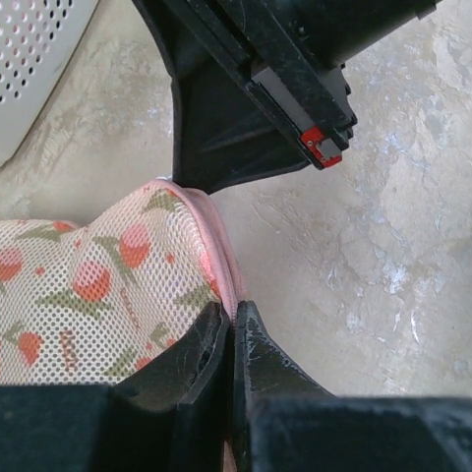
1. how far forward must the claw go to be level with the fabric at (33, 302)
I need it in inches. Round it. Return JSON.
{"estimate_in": 2}
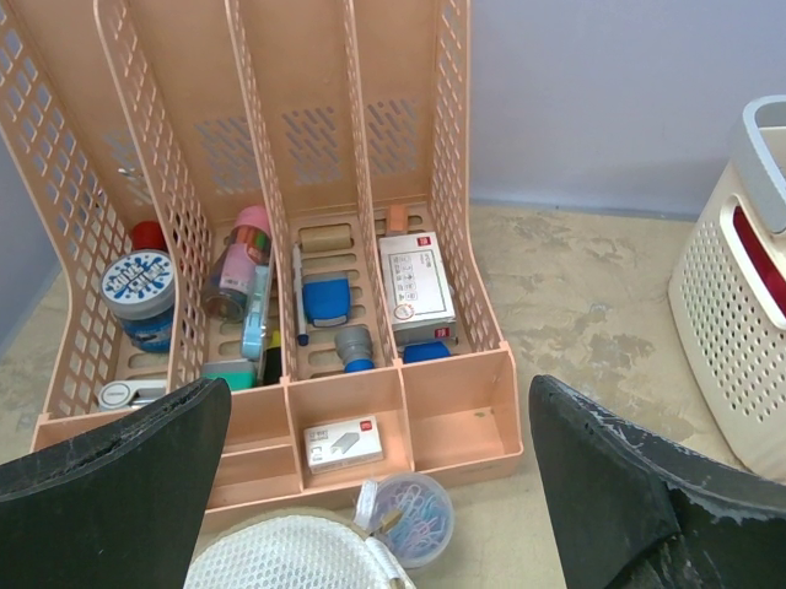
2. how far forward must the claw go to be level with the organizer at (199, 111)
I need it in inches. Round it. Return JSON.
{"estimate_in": 14}
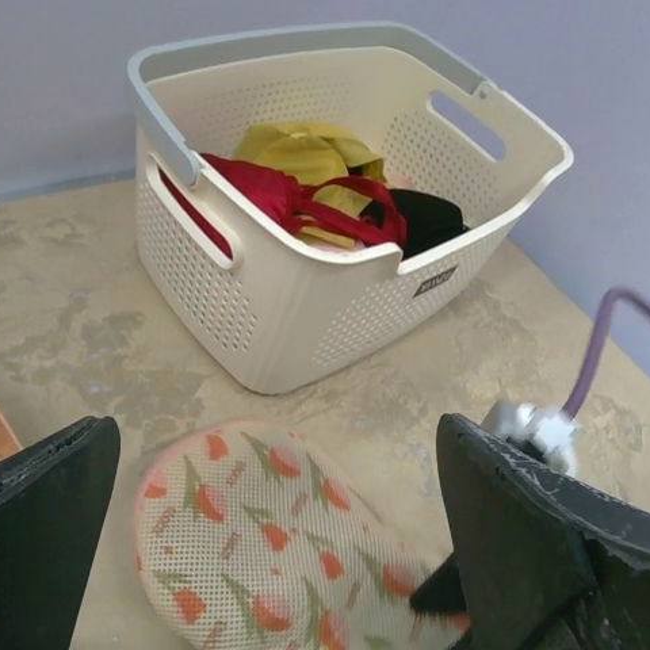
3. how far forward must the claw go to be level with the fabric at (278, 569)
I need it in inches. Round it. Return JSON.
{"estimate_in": 2}
